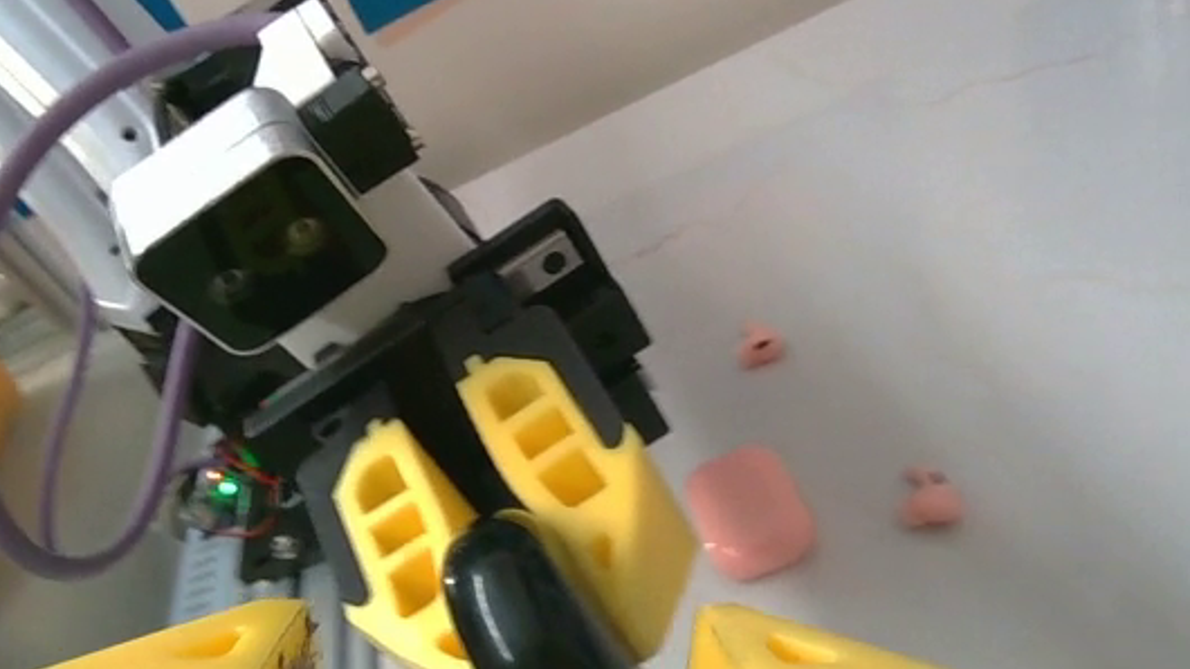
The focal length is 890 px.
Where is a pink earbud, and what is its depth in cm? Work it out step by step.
Position in the image: (932, 499)
Edge pixels: (934, 472), (934, 528)
Size in pixels = 528 - 472 = 56 px
Real size ≈ 2.2 cm
Distance = focal length × real size / size in pixels = 890 × 2.2 / 56 = 35.0 cm
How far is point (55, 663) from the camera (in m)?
0.527
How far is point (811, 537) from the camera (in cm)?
36.4
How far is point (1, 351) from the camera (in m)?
0.917
